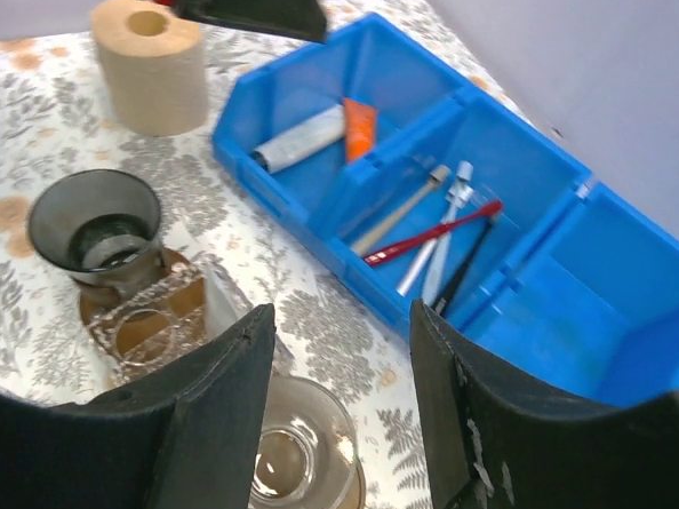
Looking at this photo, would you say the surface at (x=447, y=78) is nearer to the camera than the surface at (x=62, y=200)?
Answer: No.
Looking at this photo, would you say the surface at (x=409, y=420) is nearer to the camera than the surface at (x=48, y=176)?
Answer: Yes.
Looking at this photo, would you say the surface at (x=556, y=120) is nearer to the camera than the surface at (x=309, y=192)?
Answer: No.
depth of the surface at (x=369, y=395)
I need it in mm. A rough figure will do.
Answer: 409
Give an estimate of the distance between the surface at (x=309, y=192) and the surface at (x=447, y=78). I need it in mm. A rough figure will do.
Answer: 196
